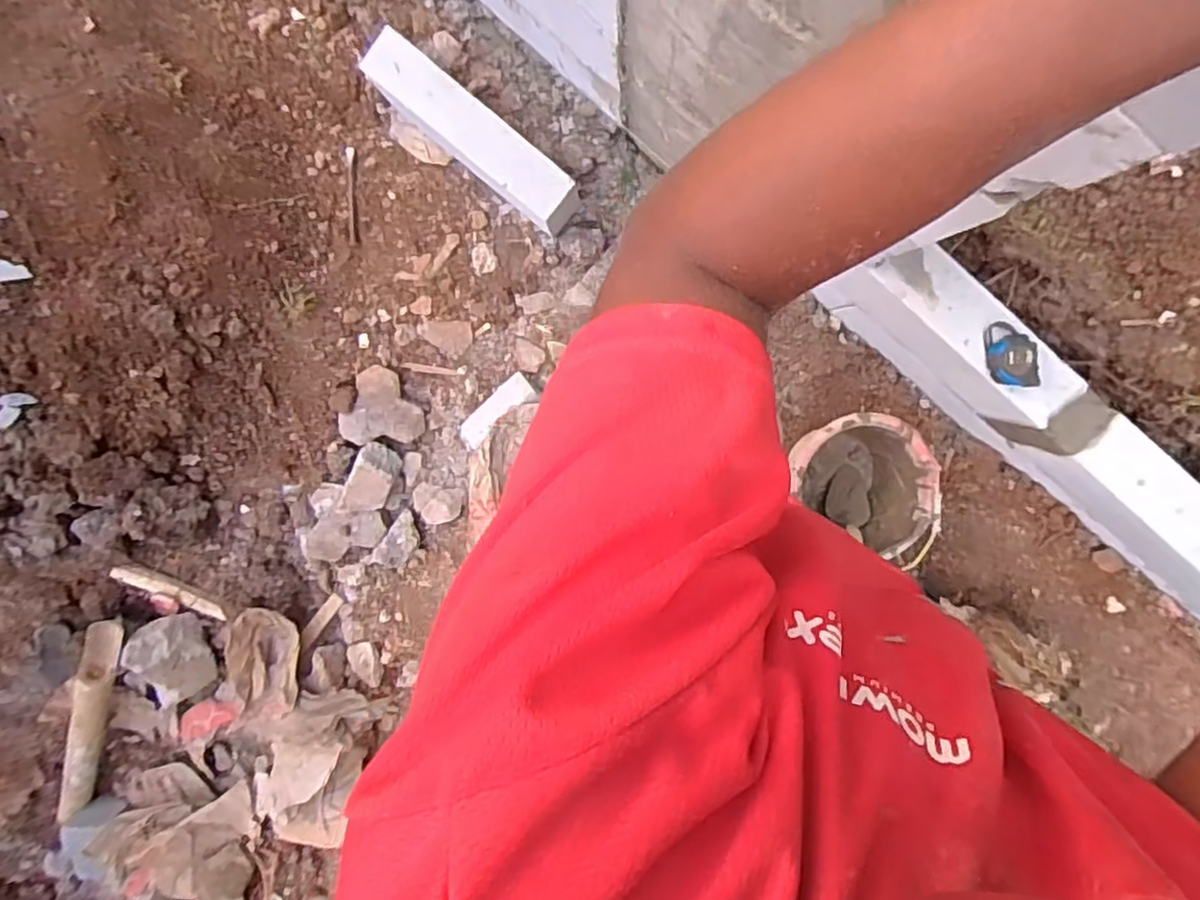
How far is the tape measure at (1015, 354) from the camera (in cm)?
102.4
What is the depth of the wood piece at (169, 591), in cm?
159.0
